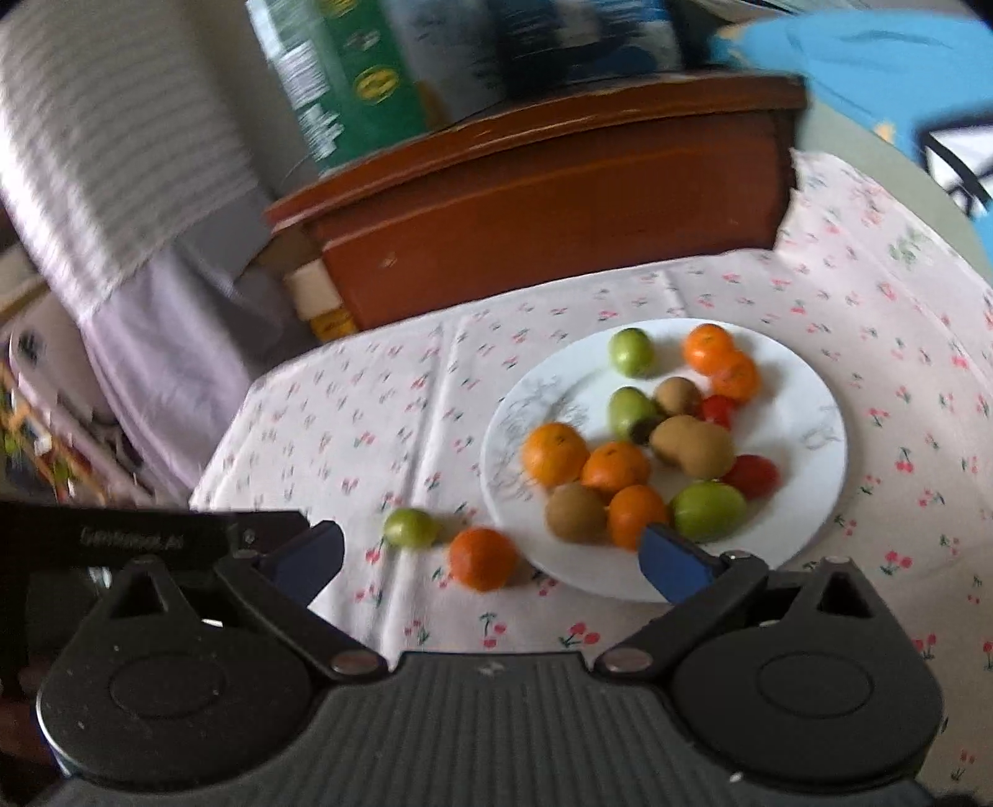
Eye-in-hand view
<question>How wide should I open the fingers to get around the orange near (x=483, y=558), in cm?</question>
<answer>Roughly 3.2 centimetres.</answer>
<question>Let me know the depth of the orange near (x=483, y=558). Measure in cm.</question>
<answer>It's roughly 20.6 centimetres from the lens.</answer>
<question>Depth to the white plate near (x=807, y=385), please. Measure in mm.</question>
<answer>Maybe 223 millimetres.</answer>
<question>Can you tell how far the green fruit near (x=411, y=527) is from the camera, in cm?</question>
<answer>Roughly 23.8 centimetres from the viewpoint.</answer>
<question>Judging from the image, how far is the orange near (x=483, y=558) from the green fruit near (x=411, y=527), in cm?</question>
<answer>Estimated: 5.1 centimetres.</answer>
